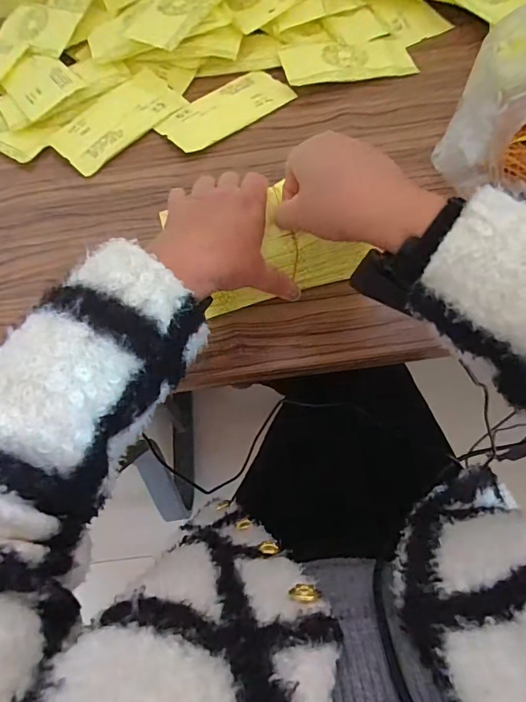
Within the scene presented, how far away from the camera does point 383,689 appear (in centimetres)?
21.5

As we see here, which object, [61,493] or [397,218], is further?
[397,218]

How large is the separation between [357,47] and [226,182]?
1.167 ft

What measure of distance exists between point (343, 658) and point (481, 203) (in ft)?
0.878

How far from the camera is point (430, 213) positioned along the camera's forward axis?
27.5cm

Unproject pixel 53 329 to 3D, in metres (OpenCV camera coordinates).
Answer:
(-0.124, -0.013, 0.260)

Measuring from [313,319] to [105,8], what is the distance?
0.601 m

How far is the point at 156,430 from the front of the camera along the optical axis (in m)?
1.088

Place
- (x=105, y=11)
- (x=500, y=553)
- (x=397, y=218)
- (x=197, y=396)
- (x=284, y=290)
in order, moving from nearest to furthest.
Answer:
(x=500, y=553) < (x=397, y=218) < (x=284, y=290) < (x=105, y=11) < (x=197, y=396)

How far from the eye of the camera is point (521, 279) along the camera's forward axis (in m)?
0.243

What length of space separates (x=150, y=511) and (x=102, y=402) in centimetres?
68.5

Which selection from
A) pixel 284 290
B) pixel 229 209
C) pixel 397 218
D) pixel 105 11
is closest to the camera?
pixel 397 218

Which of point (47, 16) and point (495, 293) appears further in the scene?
point (47, 16)

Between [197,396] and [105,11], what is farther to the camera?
[197,396]

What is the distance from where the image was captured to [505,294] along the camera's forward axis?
0.810 ft

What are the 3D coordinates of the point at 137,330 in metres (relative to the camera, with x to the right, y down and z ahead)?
(-0.078, -0.013, 0.270)

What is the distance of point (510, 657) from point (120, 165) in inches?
23.00

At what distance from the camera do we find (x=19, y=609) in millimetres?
214

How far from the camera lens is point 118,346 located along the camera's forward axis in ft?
0.869

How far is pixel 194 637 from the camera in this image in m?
0.215

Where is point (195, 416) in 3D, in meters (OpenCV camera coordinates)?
(-0.174, 0.170, 1.136)

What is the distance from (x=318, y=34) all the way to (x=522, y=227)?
1.672 ft

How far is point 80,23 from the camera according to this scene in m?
0.624
